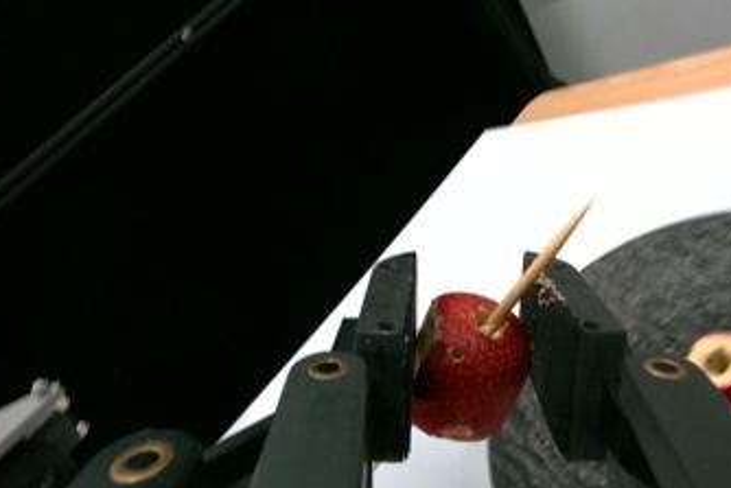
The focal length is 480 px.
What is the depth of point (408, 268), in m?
0.096
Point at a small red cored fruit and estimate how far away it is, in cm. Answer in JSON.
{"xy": [471, 379], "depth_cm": 8.7}
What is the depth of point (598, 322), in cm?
7.4
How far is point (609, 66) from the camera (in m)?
1.362
